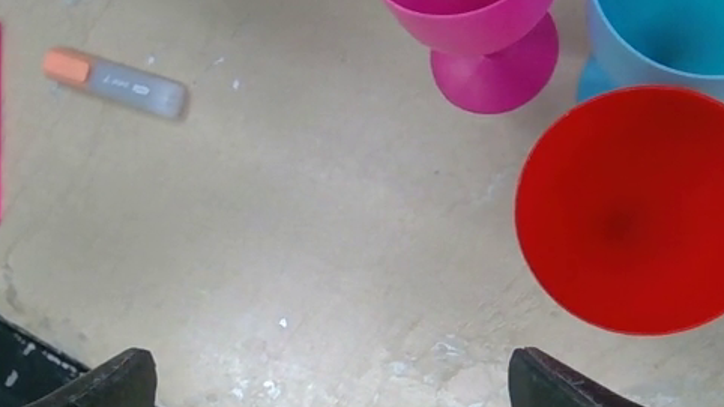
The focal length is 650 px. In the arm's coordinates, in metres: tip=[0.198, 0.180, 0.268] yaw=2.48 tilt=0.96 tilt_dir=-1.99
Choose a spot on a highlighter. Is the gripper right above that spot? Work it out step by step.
Highlighter: pixel (111, 80)
Spot straight below the gripper: (478, 326)
Error right in the picture ≈ -0.249 m
Error up in the picture ≈ 0.172 m
Picture right, in the arm's axes = (cos(yaw), sin(yaw)) = (cos(2.48), sin(2.48)) = (-0.789, 0.614)
Picture up, in the arm's axes = (-sin(yaw), cos(yaw)) = (-0.614, -0.789)
Move = error right × picture right + error up × picture up = -0.249 × (-0.789, 0.614) + 0.172 × (-0.614, -0.789) = (0.091, -0.289) m
Goal = tip + move = (0.198, 0.180) + (0.091, -0.289) = (0.289, -0.109) m
Length of the move = √(0.091² + (-0.289)²) = 0.303 m
Lined up (within 0.02 m)? 0.303 ≥ 0.02, so no
